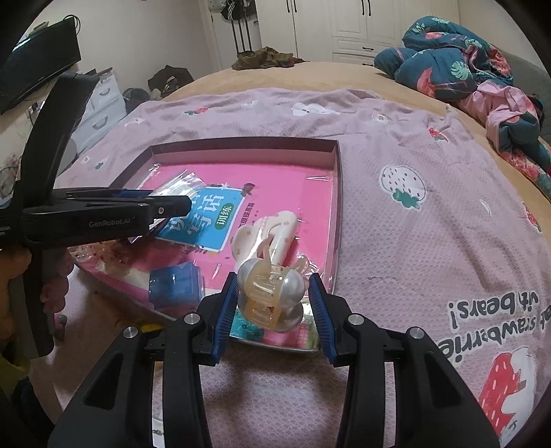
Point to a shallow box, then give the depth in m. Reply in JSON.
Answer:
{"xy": [339, 193], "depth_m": 0.179}

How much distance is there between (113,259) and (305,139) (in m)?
0.264

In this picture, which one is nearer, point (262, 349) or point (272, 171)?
point (262, 349)

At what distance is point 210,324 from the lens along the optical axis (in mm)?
76

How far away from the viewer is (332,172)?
250 mm

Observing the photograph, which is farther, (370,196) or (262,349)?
(370,196)

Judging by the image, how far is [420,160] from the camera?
231mm

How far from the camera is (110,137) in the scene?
48.7cm

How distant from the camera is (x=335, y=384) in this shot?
0.351ft

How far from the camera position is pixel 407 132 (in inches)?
11.38

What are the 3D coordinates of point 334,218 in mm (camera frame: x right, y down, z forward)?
(53, -7, 180)

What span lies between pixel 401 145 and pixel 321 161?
140 millimetres

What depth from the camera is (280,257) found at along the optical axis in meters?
0.152

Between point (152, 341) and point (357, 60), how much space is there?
263.9cm

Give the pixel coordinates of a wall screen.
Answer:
[38,69]

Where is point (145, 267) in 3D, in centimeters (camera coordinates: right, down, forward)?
(-13.2, 4.3, 18.6)

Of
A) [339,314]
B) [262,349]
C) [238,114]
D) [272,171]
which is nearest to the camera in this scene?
[339,314]

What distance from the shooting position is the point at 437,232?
16.2 centimetres

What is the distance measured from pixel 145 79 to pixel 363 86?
2.148 metres
